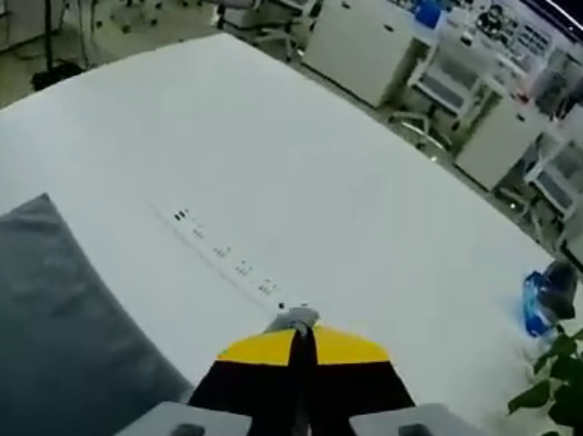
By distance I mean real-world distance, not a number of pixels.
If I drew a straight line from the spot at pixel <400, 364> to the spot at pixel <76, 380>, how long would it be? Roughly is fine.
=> 44 cm
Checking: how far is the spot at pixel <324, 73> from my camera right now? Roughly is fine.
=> 253 cm
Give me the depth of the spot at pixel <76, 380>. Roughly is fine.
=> 28 cm
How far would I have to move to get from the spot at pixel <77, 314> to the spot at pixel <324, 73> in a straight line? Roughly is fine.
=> 264 cm
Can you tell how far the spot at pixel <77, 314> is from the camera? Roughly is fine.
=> 33 cm
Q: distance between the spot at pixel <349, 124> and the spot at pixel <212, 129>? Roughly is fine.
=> 35 cm
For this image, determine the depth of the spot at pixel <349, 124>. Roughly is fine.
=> 78 cm
